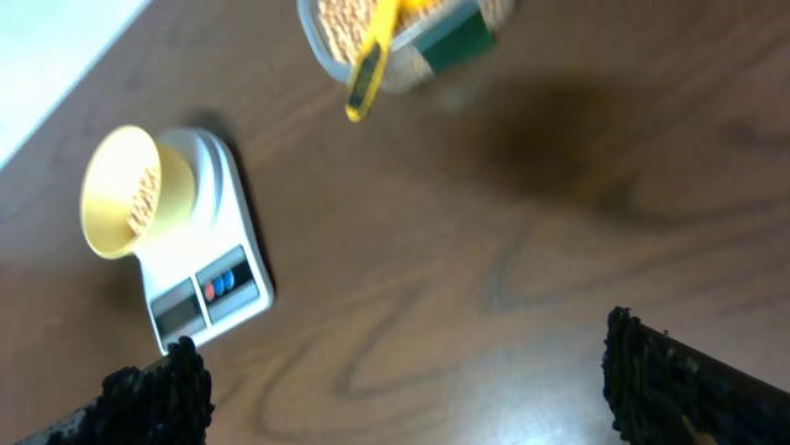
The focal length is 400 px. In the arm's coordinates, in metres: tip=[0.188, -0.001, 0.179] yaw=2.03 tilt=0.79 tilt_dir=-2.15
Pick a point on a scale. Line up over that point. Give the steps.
Scale: pixel (206, 282)
Spot straight below the gripper: (525, 335)
Gap right in the image ≈ -0.283 m
Gap up in the image ≈ 0.041 m
Image right, in the arm's axes = (cos(yaw), sin(yaw)) = (cos(2.03), sin(2.03)) = (-0.443, 0.896)
Image up, in the arm's axes = (-sin(yaw), cos(yaw)) = (-0.896, -0.443)
Move = gap right * image right + gap up * image up = -0.283 * (-0.443, 0.896) + 0.041 * (-0.896, -0.443) = (0.089, -0.272) m
Goal = tip + move = (0.188, -0.001) + (0.089, -0.272) = (0.277, -0.273) m
Length of the move = sqrt(0.089^2 + (-0.272)^2) = 0.286 m
Lined up before the move (within 0.02 m)? 0.286 >= 0.02, so no
